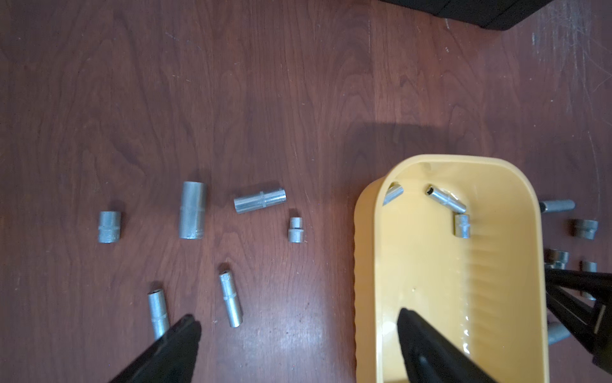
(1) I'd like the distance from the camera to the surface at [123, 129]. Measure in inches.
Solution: Roughly 7.5 in.
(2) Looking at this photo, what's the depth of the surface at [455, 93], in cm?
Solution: Roughly 26.2 cm.
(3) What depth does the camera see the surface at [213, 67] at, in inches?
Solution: Roughly 8.2 in.
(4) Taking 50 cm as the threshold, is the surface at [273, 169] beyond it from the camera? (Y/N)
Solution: N.
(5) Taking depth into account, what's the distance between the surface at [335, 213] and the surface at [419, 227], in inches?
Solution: Roughly 3.9 in.
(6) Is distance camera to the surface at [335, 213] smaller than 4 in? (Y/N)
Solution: N.
